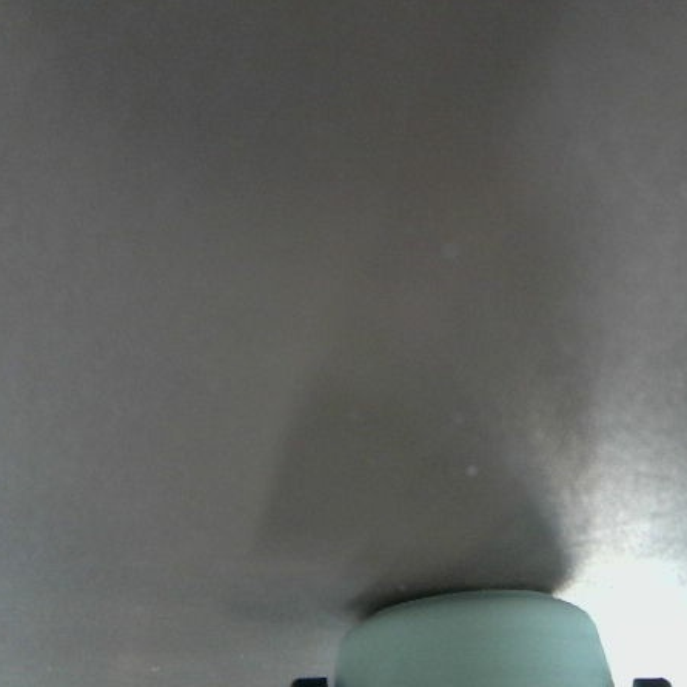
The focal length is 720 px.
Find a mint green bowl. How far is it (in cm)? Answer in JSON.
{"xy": [495, 636], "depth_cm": 13.4}
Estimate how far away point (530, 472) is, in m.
0.10
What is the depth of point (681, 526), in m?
0.12
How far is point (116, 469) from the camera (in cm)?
8.2
